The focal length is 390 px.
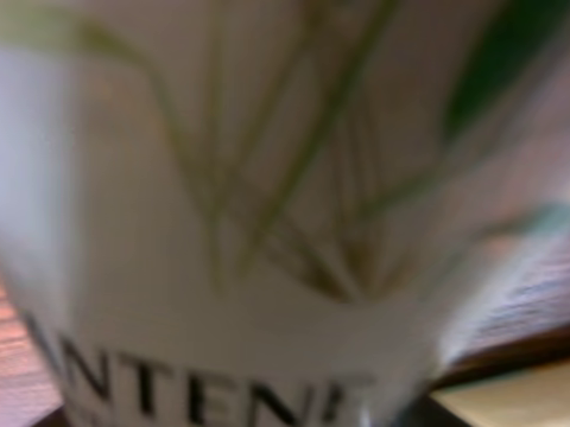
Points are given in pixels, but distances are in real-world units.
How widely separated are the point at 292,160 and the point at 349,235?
0.01 m

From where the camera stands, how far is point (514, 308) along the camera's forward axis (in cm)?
8.2

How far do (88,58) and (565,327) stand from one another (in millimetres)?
101

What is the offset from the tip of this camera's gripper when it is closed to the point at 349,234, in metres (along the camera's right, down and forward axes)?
(0.018, -0.031, -0.034)

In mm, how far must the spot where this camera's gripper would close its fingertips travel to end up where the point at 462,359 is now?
51

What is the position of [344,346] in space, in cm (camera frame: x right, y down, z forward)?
(1.1, 2.5, 7.3)

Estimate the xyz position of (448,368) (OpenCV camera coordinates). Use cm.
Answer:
(4.1, 3.9, 10.1)

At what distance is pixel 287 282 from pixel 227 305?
1.1 cm

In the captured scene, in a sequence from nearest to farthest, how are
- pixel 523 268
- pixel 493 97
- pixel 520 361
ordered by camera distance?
1. pixel 493 97
2. pixel 523 268
3. pixel 520 361

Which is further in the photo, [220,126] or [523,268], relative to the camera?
[523,268]

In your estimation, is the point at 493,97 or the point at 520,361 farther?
the point at 520,361

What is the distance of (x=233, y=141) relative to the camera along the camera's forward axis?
53 mm

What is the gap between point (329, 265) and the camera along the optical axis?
0.06 meters

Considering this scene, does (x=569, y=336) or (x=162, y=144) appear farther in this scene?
(x=569, y=336)

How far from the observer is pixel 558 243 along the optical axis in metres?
0.07

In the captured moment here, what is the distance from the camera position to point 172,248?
6.1cm

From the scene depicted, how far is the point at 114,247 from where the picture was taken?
0.06m

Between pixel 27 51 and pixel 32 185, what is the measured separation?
0.02 metres

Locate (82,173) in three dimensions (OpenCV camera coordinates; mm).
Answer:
(-32, -6, 58)

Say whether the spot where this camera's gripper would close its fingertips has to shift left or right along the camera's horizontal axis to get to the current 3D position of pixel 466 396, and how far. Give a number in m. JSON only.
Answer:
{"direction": "right", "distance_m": 0.055}

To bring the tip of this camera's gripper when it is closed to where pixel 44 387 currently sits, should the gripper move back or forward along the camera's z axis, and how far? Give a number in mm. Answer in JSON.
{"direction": "forward", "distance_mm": 67}

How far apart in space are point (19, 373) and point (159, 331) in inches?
5.33

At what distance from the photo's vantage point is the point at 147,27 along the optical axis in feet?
0.15

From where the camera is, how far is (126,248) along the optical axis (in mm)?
62

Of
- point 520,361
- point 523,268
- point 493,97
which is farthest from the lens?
point 520,361

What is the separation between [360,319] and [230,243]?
2.8 centimetres

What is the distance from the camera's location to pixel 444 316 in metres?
0.08
